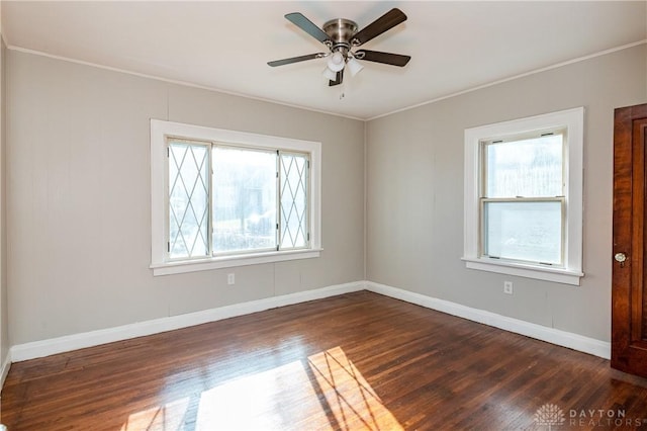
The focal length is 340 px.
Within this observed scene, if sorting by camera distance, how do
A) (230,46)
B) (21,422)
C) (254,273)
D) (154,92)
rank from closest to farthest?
(21,422), (230,46), (154,92), (254,273)

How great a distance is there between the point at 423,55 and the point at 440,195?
5.94 ft

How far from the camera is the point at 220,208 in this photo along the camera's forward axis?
4004mm

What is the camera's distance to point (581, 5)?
7.44ft

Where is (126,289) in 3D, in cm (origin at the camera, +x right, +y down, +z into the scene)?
(-193, 73, 338)

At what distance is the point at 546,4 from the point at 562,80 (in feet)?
3.94

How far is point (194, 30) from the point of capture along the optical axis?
259 centimetres

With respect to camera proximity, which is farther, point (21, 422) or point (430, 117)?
point (430, 117)

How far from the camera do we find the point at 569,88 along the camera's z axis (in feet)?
10.3

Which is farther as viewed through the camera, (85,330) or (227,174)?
(227,174)

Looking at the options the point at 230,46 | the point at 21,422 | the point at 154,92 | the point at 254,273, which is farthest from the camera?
the point at 254,273

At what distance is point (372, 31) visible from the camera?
7.29 feet

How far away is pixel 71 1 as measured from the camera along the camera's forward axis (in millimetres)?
2232

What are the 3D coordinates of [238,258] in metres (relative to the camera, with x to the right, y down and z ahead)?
(-1.01, 0.51, 4.07)

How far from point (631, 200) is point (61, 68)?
15.9ft

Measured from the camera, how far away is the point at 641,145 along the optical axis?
259 centimetres

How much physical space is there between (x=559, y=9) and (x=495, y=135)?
4.95ft

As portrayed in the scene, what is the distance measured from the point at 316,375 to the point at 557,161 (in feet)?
9.68

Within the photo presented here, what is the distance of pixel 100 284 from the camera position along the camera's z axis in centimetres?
325

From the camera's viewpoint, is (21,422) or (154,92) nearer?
(21,422)

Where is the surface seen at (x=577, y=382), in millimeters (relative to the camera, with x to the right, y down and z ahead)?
(1870, 1231, 2537)

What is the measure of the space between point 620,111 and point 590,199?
2.46ft

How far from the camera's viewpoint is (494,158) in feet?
12.5
